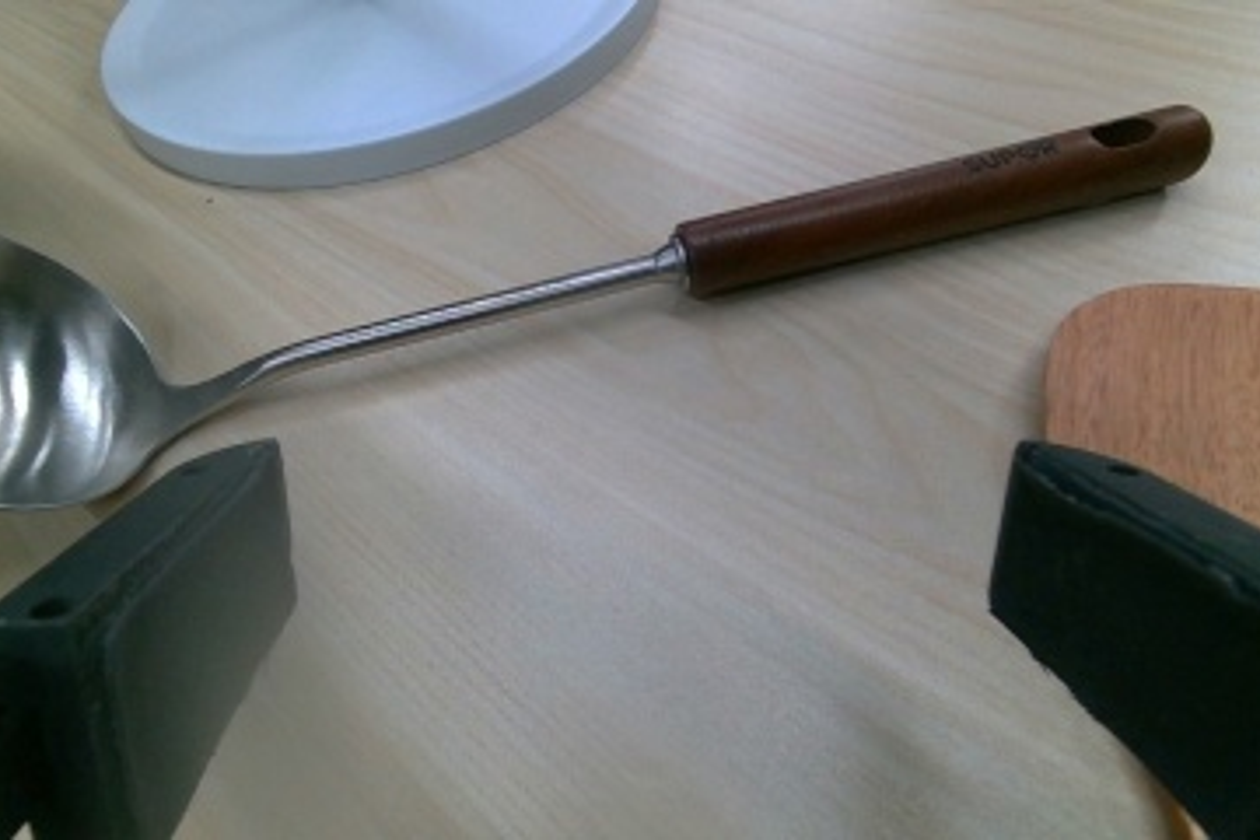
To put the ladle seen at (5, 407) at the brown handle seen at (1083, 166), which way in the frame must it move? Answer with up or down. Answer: Up
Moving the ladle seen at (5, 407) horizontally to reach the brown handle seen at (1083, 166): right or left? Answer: Right
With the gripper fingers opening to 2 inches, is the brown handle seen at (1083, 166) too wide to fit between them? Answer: No
